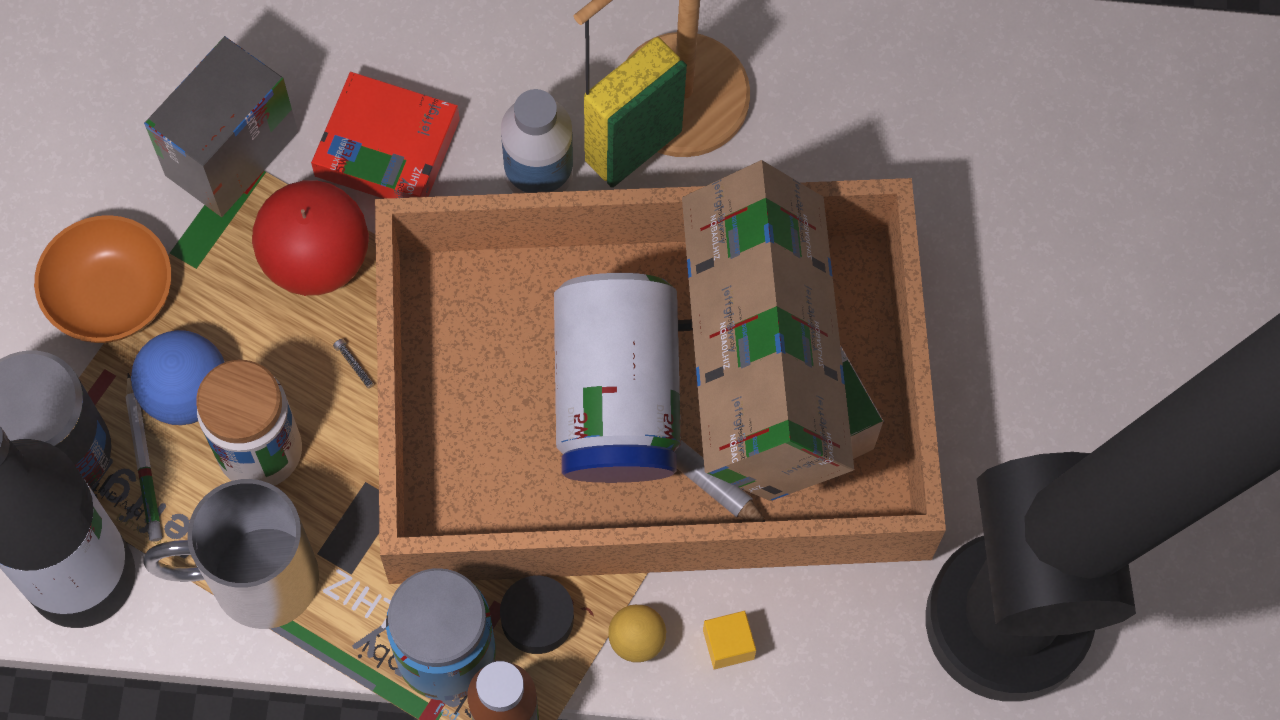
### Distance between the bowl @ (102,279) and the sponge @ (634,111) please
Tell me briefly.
Close to 1.4 feet.

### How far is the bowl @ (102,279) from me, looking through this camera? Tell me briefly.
That's 5.8 feet.

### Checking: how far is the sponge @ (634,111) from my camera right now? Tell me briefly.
About 5.5 feet.

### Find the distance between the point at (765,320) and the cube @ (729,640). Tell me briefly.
Approximately 0.7 feet.

